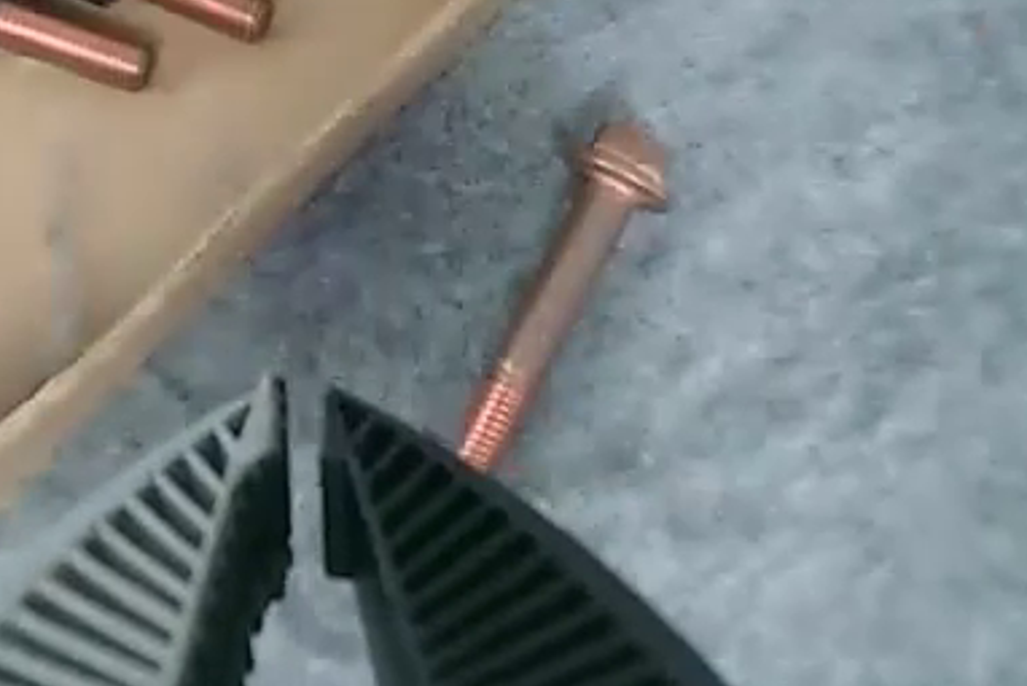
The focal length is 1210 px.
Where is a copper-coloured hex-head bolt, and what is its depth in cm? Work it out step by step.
Position in the image: (622, 162)
Opposite edges: (502, 455), (645, 130)
Size in the image = sqrt((645 - 502)**2 + (455 - 130)**2) = 355 px
Physical size ~ 6.2 cm
Distance = focal length * physical size / size in the image = 1210 * 6.2 / 355 = 21.1 cm
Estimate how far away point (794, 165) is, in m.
0.220
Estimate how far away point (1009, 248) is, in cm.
21.6
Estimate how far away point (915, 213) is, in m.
0.218
